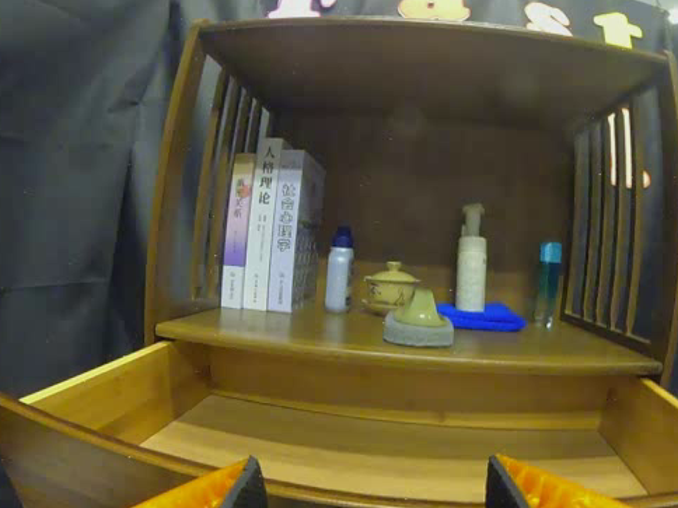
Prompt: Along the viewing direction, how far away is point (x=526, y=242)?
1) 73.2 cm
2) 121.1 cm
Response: 1

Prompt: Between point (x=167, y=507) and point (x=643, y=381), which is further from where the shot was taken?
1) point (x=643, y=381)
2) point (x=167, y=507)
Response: 1

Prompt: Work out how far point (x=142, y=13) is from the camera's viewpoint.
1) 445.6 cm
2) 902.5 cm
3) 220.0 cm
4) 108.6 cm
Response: 4

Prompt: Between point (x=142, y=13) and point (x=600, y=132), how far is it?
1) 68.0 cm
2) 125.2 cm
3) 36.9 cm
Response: 2

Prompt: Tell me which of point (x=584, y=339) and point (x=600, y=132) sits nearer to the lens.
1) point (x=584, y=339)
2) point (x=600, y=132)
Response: 1

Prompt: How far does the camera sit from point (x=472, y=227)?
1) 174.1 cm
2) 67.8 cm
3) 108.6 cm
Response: 2

